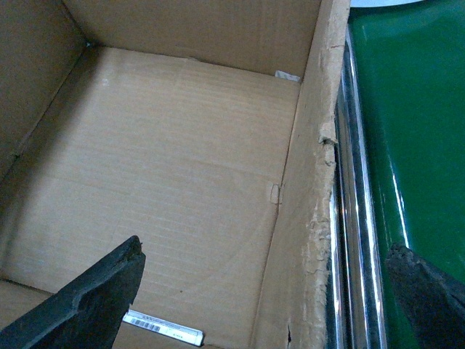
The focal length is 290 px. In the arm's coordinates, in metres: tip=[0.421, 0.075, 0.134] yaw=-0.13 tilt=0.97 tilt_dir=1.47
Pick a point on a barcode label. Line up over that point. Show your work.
Barcode label: at (163, 328)
Spot straight below the gripper: (255, 291)
Gap right in the image ≈ -0.080 m
Gap up in the image ≈ -0.031 m
Image right, in the arm's axes = (cos(yaw), sin(yaw)) = (cos(-0.13), sin(-0.13)) = (0.992, -0.130)
Image up, in the arm's axes = (-sin(yaw), cos(yaw)) = (0.130, 0.992)
Move = gap right × image right + gap up × image up = -0.080 × (0.992, -0.130) + (-0.031) × (0.130, 0.992) = (-0.083, -0.020) m
Target = tip + move = (0.421, 0.075) + (-0.083, -0.020) = (0.338, 0.055) m
Distance to move = √((-0.083)² + (-0.020)²) = 0.085 m
Lined up to begin with (within 0.02 m)? 0.085 ≥ 0.02, so no
